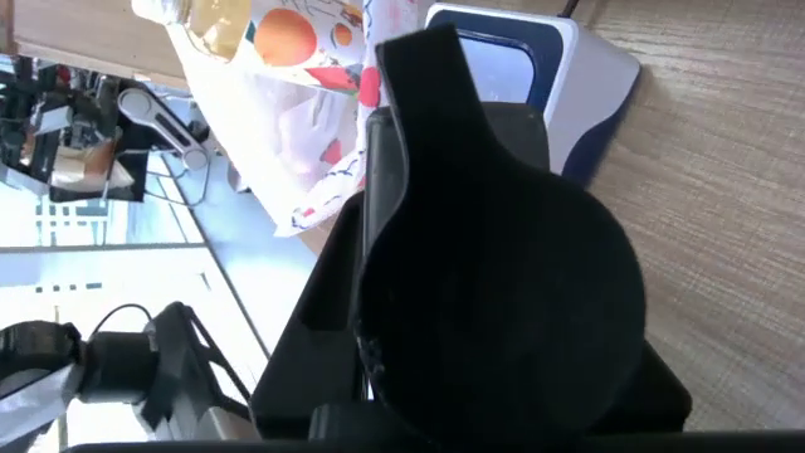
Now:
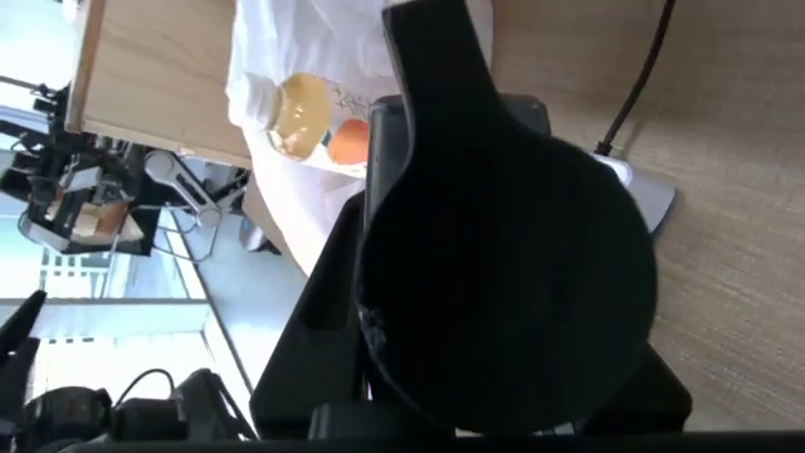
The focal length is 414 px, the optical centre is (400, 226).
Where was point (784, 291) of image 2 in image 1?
[753, 174]
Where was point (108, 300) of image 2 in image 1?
[108, 246]
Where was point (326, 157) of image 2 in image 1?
[256, 57]
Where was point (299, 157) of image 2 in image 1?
[225, 58]
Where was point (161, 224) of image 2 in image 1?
[151, 169]
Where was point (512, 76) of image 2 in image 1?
out of view
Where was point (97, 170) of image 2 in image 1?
[67, 110]
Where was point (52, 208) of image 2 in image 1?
[25, 152]
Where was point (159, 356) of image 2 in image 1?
[162, 299]
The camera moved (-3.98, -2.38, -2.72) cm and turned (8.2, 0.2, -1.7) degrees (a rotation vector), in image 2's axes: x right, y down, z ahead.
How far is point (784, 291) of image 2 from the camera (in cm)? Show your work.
Match in image 1: (753, 174)
Lens distortion: small
Without the rotation = (753, 174) rotated by (-8.2, -0.2, 1.7) degrees = (749, 244)
Parallax in y = 244 - 291 = -47 px
Pixels from centre = 244 - 226 = 18 px
Depth = (focal length * move down - pixels from centre * move ahead) / parallax = (414 * (-2.38) - 18 * (-2.72)) / (-47) = (-985.32 - (-48.96)) / (-47) = -936.36 / (-47) = 19.9 cm
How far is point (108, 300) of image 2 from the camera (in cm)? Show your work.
Match in image 1: (108, 246)
Lens distortion: small
Without the rotation = (108, 246) rotated by (-8.2, -0.2, 1.7) degrees = (100, 297)
Parallax in x = 100 - 108 = -8 px, too small to triangulate
Depth by eye: about 233.2 cm
